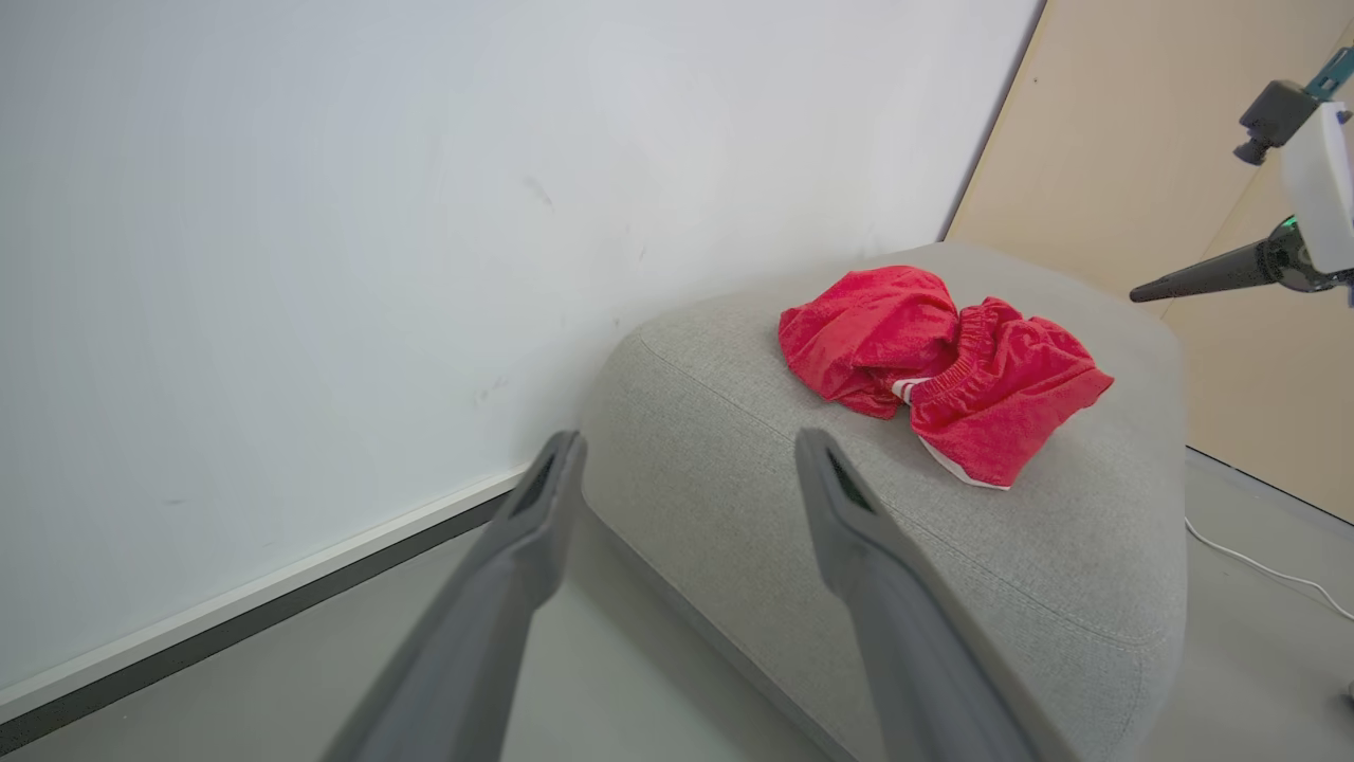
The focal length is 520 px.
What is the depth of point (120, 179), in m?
0.30
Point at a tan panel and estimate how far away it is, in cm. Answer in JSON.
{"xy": [1164, 160], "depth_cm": 103.3}
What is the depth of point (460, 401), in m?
0.57
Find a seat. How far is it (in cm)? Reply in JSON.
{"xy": [952, 551], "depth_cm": 36.1}
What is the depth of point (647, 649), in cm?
57.4
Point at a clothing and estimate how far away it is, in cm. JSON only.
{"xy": [930, 360], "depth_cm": 42.5}
